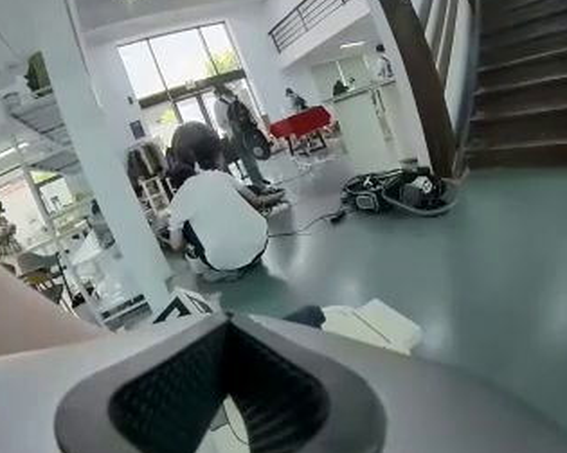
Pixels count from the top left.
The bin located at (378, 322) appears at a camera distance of 43.3 centimeters.
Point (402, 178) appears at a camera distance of 162.9 centimeters.
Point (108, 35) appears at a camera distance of 473.0 centimeters.
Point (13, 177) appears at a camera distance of 450.3 centimeters.
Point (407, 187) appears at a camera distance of 151.5 centimeters.
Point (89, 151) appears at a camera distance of 142.8 centimeters.
